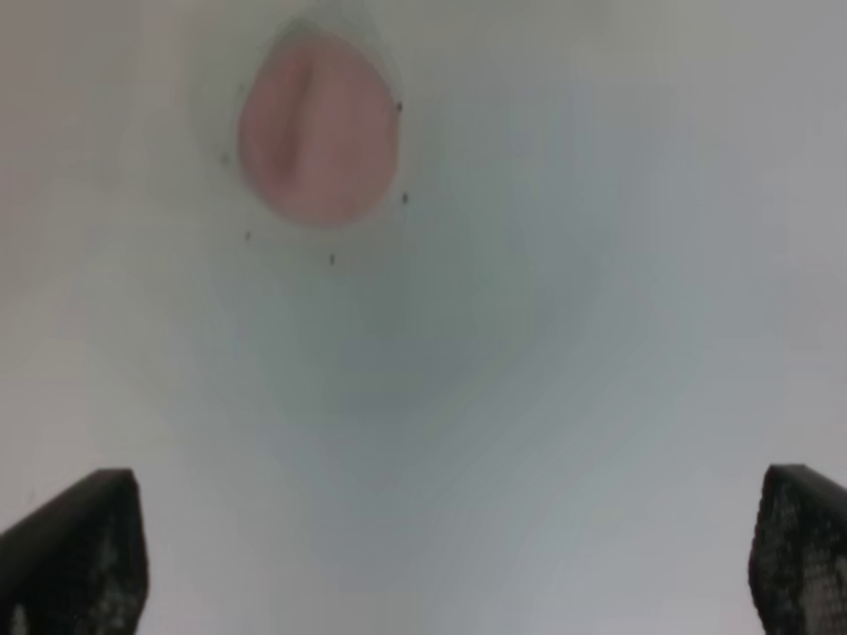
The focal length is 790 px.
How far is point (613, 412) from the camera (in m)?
0.315
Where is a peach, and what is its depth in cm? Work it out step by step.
Location: (319, 126)
Edges: (281, 215), (361, 55)
Span in the image = √((361 − 281)² + (215 − 55)²) = 179 px
True span ≈ 7.3 cm
Depth = focal length × true span ÷ span in the image = 790 × 7.3 ÷ 179 = 32.2 cm
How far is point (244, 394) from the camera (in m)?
0.314
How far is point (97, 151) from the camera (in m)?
0.321
